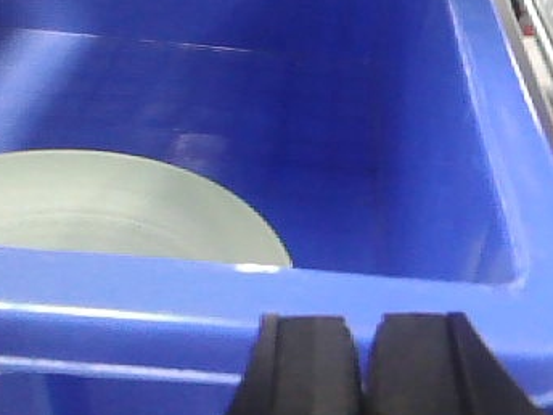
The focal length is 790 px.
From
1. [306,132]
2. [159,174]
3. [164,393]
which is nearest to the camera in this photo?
[164,393]

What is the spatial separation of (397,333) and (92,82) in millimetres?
471

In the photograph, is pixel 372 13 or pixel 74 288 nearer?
pixel 74 288

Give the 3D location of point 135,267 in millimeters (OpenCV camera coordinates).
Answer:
(-26, 11, 153)

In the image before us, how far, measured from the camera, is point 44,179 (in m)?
0.404

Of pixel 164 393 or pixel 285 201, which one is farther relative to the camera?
pixel 285 201

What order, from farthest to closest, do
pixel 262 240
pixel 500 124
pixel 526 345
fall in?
pixel 262 240 → pixel 500 124 → pixel 526 345

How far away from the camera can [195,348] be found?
0.484 feet

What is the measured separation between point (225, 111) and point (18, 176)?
160mm

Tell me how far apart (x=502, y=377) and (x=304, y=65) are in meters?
0.498

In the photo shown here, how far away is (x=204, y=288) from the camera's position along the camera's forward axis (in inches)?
5.89

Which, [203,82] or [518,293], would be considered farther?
[203,82]

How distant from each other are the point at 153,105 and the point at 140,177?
131mm

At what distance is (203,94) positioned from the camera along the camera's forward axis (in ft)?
1.779

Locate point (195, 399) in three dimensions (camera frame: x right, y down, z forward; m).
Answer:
(-0.016, 0.038, 0.165)

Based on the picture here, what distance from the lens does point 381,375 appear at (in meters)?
0.100

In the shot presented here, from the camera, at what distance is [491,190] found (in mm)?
186

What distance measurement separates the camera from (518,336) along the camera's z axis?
0.469ft

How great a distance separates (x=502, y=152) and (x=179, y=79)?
389 millimetres

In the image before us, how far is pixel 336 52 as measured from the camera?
58.5 cm

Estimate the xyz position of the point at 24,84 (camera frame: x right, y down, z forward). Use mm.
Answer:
(-163, -81, 539)

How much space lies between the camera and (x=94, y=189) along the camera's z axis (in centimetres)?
40.6

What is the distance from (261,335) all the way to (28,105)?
441 mm
